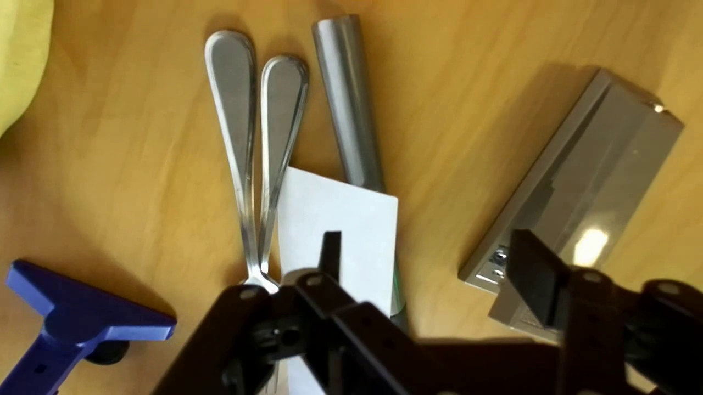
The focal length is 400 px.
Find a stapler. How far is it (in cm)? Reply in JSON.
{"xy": [582, 187], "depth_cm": 18.8}
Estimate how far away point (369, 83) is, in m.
0.203
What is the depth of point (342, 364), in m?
0.100
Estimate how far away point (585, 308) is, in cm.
9.8
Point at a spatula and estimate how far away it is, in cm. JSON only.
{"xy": [350, 104], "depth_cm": 18.8}
